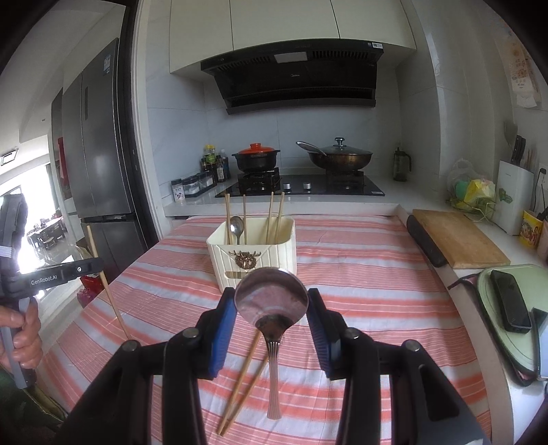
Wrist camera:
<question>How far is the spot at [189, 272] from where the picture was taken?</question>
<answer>The camera is 50.9 centimeters from the spot at [189, 272].</answer>
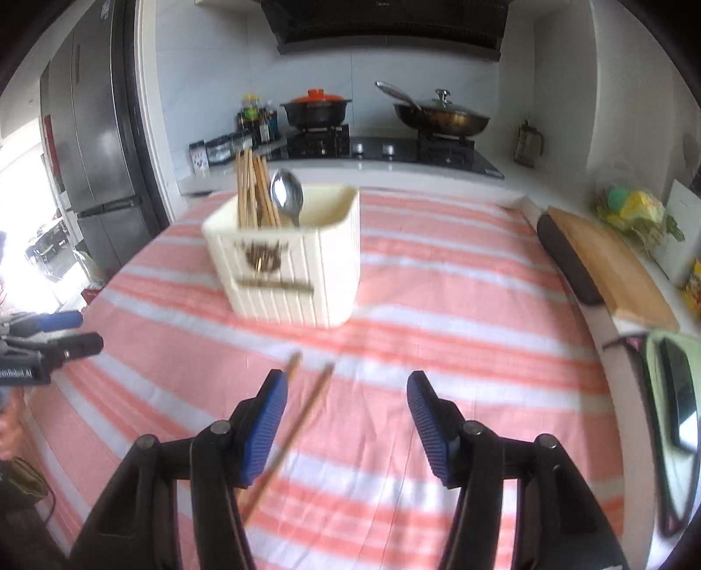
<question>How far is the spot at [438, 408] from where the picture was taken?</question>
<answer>The camera is 8.6 centimeters from the spot at [438, 408].</answer>
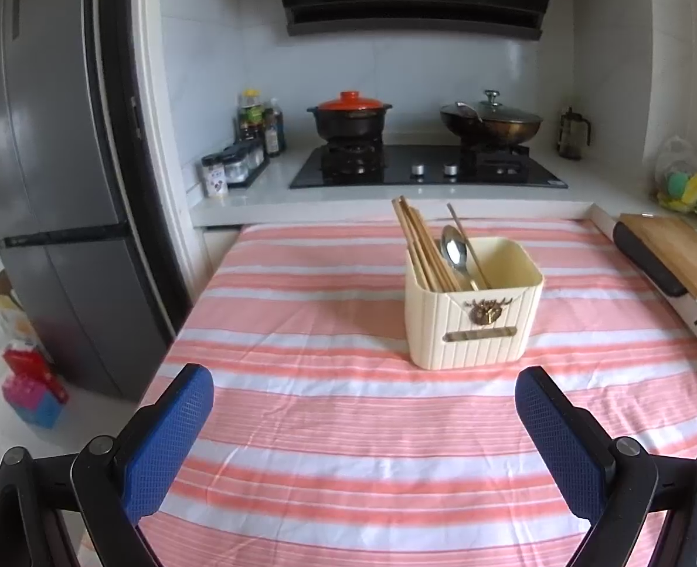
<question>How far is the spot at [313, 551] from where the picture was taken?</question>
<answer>The camera is 27.2 centimeters from the spot at [313, 551].</answer>
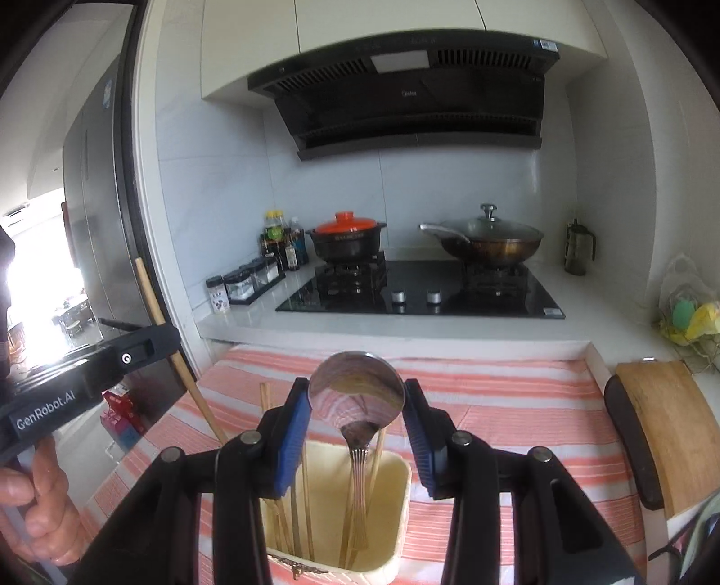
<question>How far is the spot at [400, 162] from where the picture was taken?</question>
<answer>The camera is 92.0 centimeters from the spot at [400, 162].</answer>
